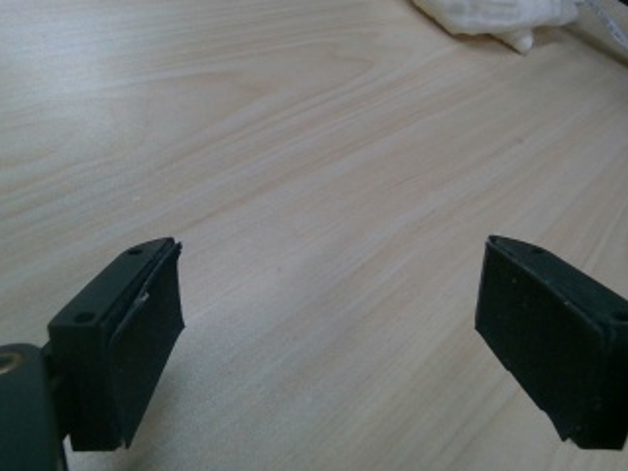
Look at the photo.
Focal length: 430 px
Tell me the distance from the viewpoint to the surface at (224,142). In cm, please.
17.5 cm
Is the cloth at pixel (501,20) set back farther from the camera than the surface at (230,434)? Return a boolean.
true
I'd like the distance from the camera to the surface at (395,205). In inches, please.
7.3 in
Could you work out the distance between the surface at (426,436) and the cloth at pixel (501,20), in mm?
286 mm
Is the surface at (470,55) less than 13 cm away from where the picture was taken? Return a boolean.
false
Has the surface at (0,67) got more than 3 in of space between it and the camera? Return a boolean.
true
